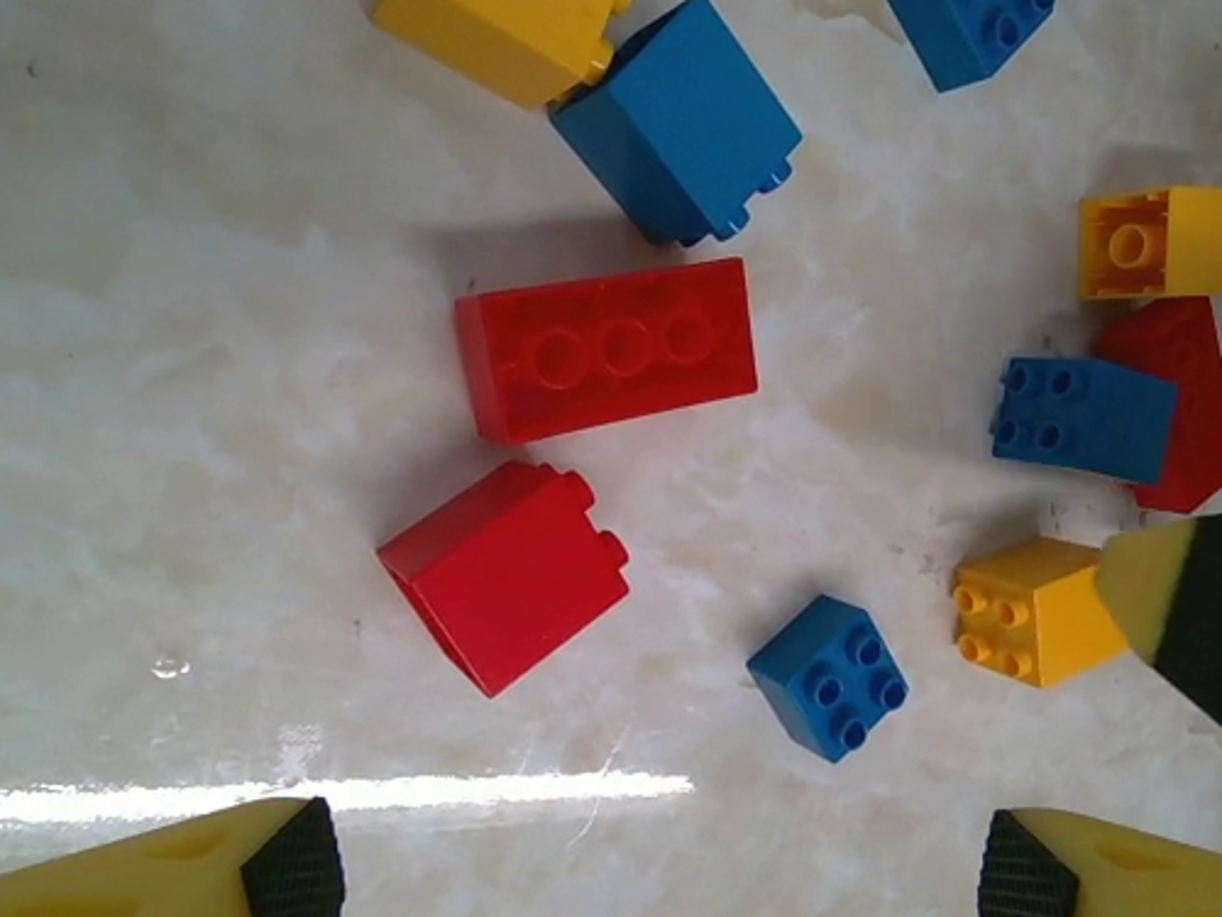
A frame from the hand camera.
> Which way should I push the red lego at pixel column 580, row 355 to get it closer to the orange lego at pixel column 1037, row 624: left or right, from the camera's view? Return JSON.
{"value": "right"}
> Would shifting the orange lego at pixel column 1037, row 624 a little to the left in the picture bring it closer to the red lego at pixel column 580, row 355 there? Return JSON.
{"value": "yes"}
